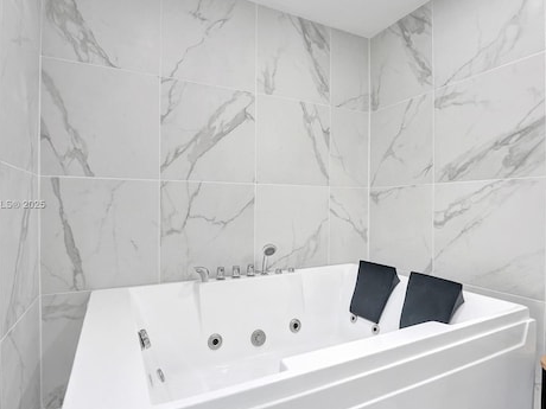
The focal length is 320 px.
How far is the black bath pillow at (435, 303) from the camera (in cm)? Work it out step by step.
Edges: (403, 300), (464, 300)
Actual size ≈ 30.5 cm
Size in pixels = 464 − 403 = 61 px
Distance = focal length × actual size / size in pixels = 320 × 30.5 / 61 = 160.0 cm
